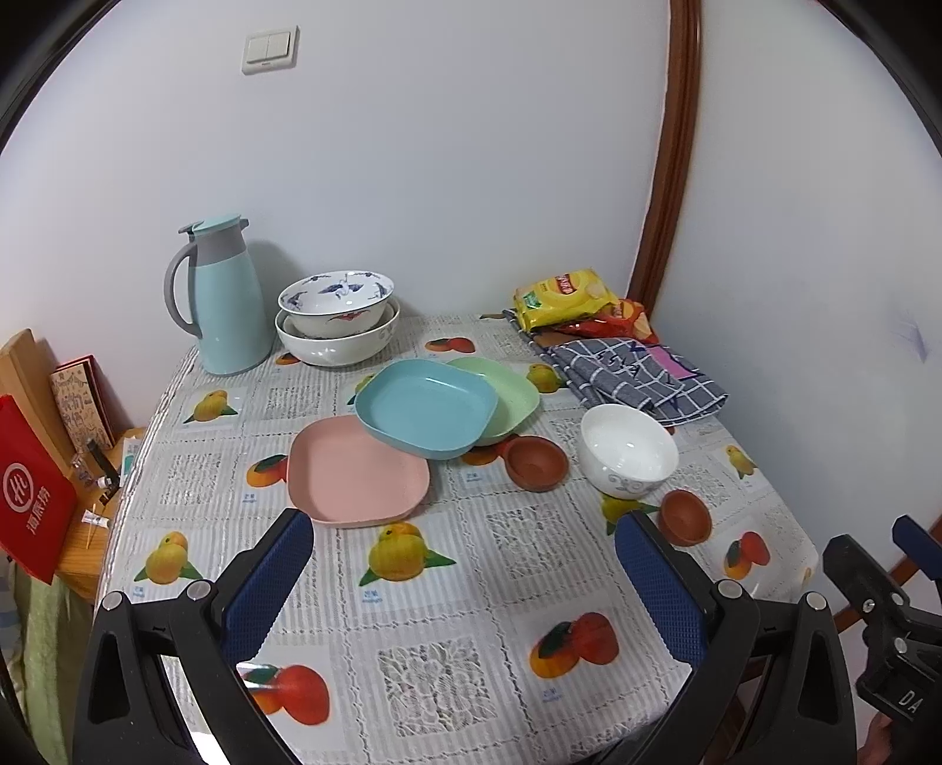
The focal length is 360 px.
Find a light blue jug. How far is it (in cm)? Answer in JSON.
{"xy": [230, 328], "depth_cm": 44.3}
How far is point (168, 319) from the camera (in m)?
0.496
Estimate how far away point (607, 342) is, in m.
0.557
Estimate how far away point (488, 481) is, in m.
0.385
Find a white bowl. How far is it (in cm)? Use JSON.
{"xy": [629, 455], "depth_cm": 41.4}
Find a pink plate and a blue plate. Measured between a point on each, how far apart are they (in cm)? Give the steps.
Pink plate: pixel (348, 479), depth ~ 35.7 cm
Blue plate: pixel (430, 410), depth ~ 40.5 cm
Difference across the image ~ 10.8 cm
Depth difference = 40.5 - 35.7 = 4.8 cm
Total distance = sqrt(difference across the image**2 + depth difference**2) = sqrt(10.8**2 + 4.8**2) = 11.8 cm
